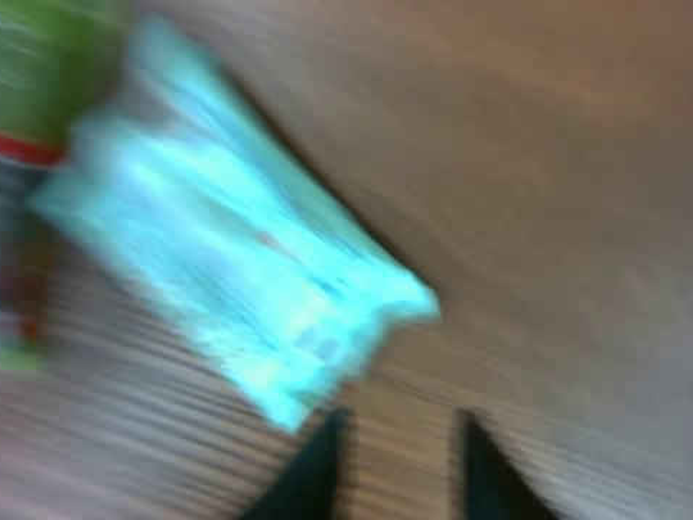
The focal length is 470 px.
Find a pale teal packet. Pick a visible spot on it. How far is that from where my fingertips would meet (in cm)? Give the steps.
Where the fingertips would meet: at (400, 430), depth ≈ 9.5 cm
Pale teal packet: at (182, 195), depth ≈ 17.9 cm
Forward = object depth - fingertip depth = 17.9 - 9.5 = 8.4 cm
Right of the fingertips ≈ -8.4 cm
Down from the fingertips ≈ -5.9 cm
Straight-line distance = √(forward² + right² + down²) = √(8.4² + (-8.4)² + (-5.9)²) = 13.3 cm
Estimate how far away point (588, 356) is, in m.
0.187
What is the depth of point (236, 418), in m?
0.208
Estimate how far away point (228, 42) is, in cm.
18.4
